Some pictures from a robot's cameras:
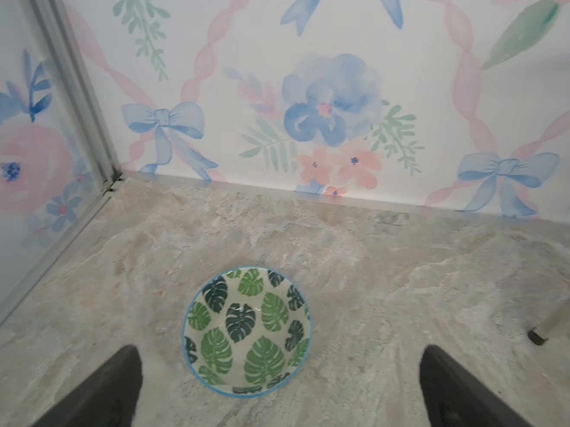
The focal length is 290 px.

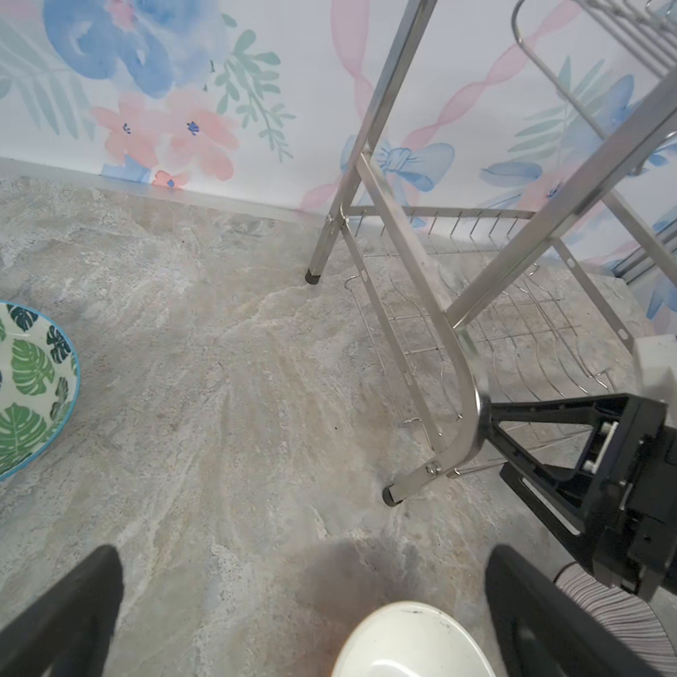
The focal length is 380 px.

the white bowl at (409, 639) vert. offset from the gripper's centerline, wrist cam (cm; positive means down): +19.3
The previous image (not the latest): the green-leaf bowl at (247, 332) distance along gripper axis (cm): 16.0
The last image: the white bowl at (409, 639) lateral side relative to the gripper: right
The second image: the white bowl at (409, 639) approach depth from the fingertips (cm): 8.4
